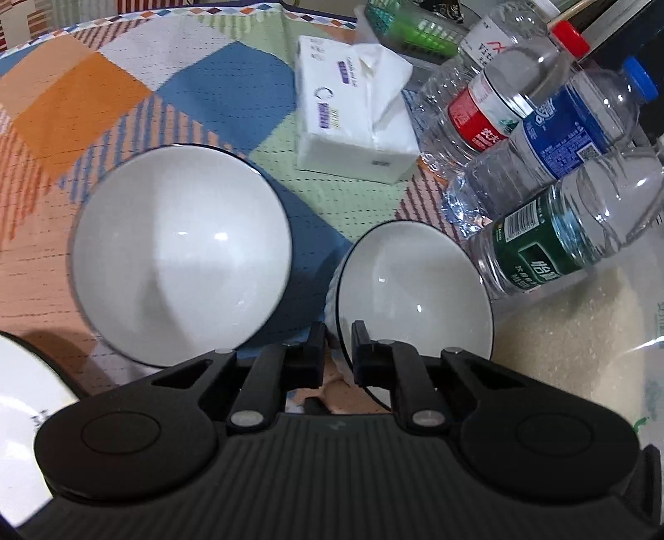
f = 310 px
### checking depth order, the spot at column 230, row 470 or the smaller white bowl at column 415, row 290 nearer the camera? Answer in JSON.
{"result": "spot at column 230, row 470"}

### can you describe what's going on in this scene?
a black two-fingered gripper is reaching over a table with a colorful patchwork-patterned cloth, right by a white bowl with a dark rim. more white dishes sit to the left, and there's a pack of tissues near the top. several clear plastic bottles are lined up on the right, with a see-through bag of pale grains below them.

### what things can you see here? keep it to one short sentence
white dishes with dark rims, a tissue pack, plastic bottles, a clear bag of grains, a green basket, a patterned tablecloth and a black gripper.

### camera to the point at column 183, row 253 longer than camera to the spot at column 423, row 170? Answer in JSON.
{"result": false}

